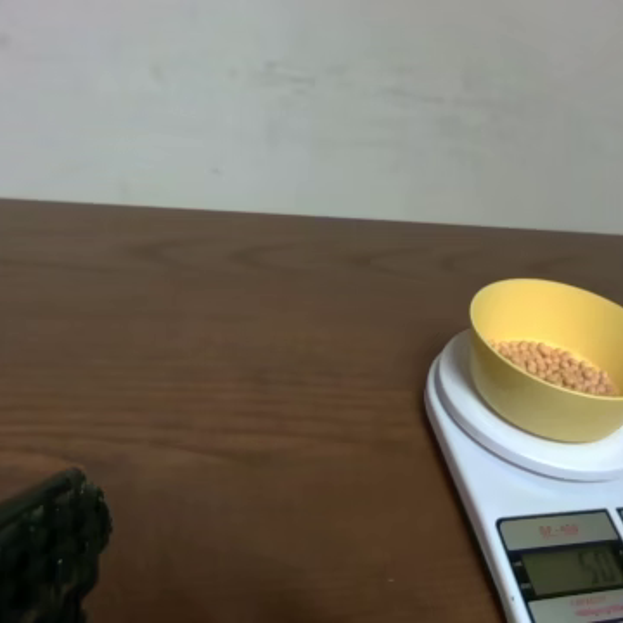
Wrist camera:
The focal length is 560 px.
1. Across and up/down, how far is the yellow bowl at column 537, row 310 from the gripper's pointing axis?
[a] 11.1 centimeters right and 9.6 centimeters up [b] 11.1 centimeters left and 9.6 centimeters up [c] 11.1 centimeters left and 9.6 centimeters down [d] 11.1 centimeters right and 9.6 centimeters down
d
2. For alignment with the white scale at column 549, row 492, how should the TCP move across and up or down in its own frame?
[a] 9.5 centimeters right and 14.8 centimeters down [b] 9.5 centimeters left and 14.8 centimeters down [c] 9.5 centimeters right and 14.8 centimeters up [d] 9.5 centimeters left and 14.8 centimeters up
a
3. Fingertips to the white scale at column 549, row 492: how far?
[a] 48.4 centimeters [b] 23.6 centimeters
b
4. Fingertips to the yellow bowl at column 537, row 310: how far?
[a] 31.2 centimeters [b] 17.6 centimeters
a
